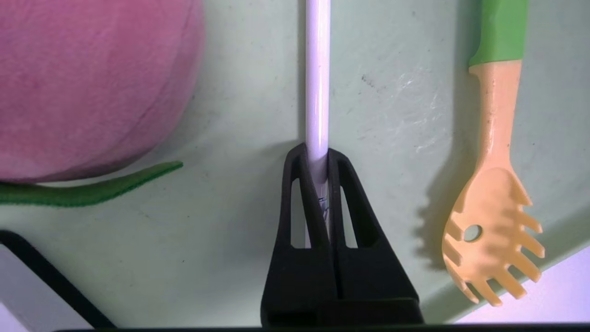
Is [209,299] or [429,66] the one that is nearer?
[429,66]

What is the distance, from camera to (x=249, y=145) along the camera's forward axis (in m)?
0.125

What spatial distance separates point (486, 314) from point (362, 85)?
13.5 cm

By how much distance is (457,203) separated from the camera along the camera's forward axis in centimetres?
12.4

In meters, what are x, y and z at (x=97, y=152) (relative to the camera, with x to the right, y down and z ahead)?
(-0.044, -0.003, 0.066)

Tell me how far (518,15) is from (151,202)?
159 mm

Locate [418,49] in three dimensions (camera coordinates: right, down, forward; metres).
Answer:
(0.049, -0.047, 0.116)

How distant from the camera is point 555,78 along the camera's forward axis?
0.395ft

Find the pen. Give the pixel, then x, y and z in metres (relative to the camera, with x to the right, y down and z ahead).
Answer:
(318,92), at (0.009, -0.029, 0.115)

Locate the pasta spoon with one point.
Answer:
(495, 222)

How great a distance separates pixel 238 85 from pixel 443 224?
0.110 m

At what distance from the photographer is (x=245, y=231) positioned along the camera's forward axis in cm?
13.5

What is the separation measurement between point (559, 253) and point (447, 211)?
0.177ft

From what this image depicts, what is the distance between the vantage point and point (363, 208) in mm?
97

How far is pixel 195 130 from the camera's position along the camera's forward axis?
0.402 feet

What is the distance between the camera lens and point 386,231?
13.7cm

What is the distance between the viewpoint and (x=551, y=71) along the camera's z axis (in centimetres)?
12.0

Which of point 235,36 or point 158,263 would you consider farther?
point 158,263
